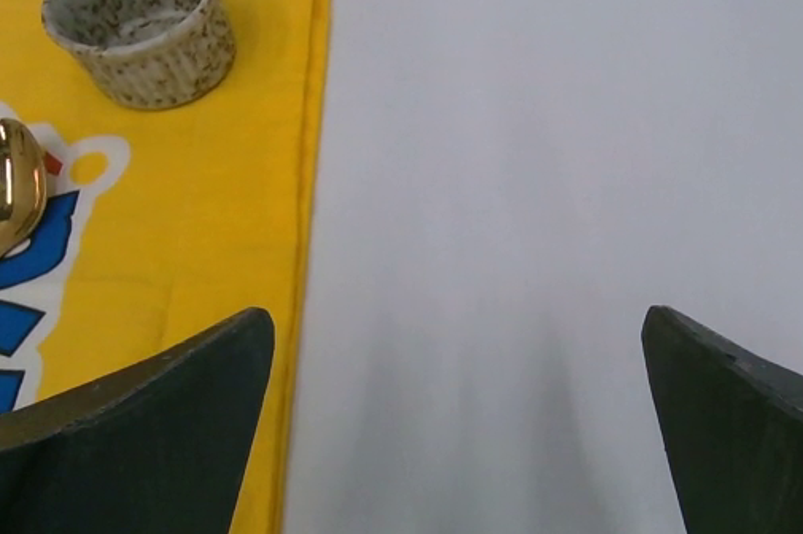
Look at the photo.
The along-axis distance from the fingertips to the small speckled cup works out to 19.5 cm.
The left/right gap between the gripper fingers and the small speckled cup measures 15.8 cm left.
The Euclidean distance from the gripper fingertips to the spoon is 20.5 cm.
